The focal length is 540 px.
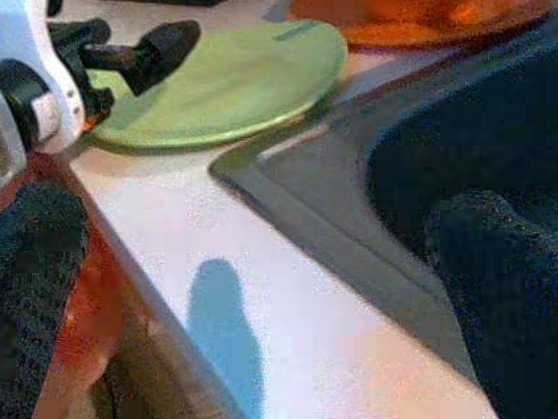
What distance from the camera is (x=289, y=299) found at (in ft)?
0.75

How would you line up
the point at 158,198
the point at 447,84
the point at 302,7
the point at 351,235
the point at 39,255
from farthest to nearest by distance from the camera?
the point at 302,7
the point at 447,84
the point at 158,198
the point at 351,235
the point at 39,255

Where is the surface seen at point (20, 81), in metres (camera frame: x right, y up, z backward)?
(-0.130, 0.064, -0.251)

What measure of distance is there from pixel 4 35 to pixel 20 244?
230 mm

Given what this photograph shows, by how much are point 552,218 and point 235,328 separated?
0.35 metres

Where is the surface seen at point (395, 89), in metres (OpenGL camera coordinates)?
(0.079, 0.083, -0.371)

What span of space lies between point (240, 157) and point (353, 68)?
0.14 metres

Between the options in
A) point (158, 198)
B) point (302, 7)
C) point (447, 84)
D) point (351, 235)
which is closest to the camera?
point (351, 235)

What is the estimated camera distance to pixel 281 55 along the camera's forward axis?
432 mm

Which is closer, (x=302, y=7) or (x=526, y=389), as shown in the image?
(x=526, y=389)

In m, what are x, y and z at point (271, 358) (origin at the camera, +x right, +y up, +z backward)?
(-0.004, -0.056, -0.208)

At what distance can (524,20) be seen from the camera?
41.0 centimetres

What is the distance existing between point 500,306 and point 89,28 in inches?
11.71

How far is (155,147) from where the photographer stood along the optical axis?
0.35 m

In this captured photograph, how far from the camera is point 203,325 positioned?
0.739 feet

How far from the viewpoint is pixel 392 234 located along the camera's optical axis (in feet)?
0.85

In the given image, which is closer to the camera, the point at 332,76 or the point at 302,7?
the point at 332,76

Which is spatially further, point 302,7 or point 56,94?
point 302,7

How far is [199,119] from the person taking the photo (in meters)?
0.36

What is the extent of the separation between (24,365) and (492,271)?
71 mm

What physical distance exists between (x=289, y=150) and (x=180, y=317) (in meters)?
0.13

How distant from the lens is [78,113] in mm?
278

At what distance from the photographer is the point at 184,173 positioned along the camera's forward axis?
32.0 cm
